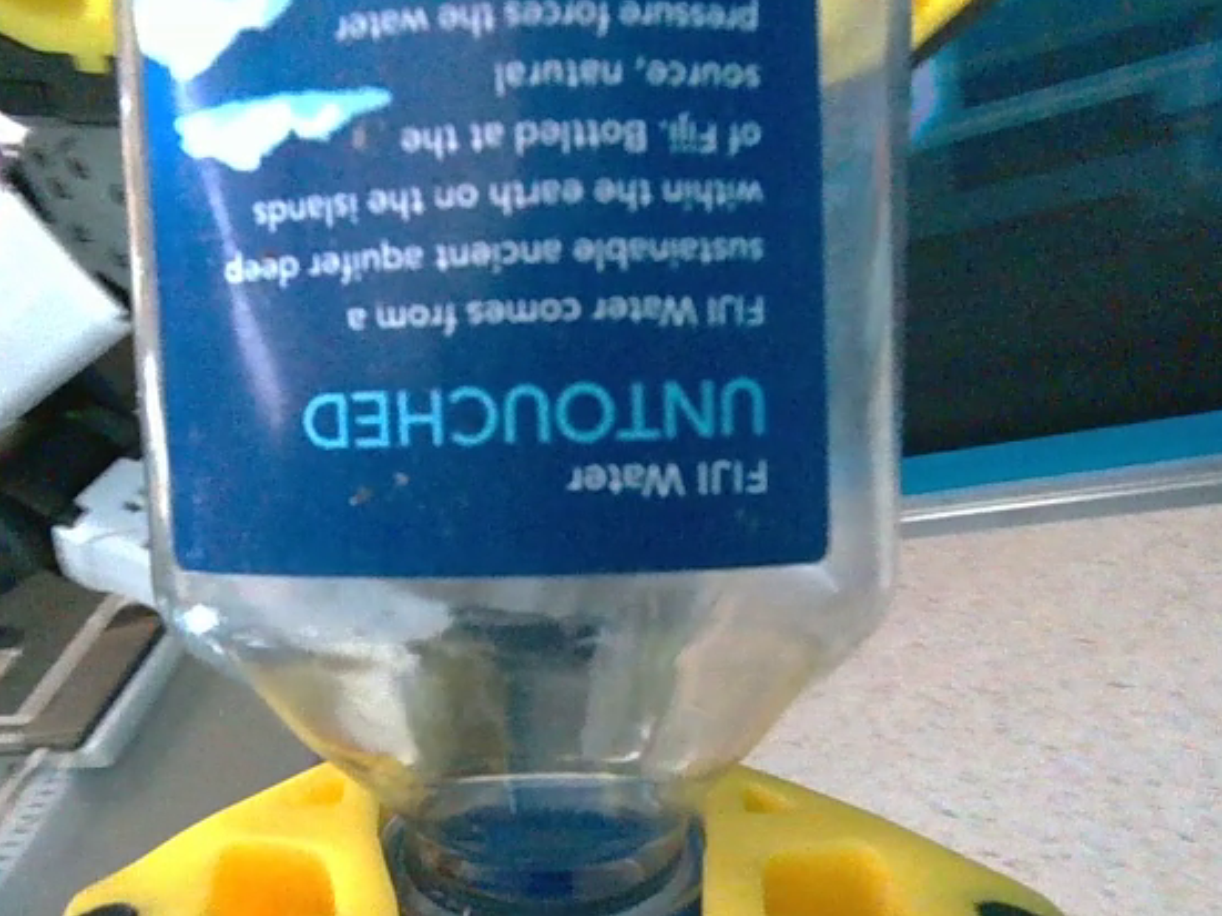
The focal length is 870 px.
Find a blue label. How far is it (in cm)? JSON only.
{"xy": [486, 194], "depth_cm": 5.5}
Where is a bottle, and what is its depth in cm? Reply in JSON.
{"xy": [517, 233], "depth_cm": 5.5}
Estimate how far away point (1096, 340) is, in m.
0.58
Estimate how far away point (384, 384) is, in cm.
5.8
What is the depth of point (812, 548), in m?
0.06
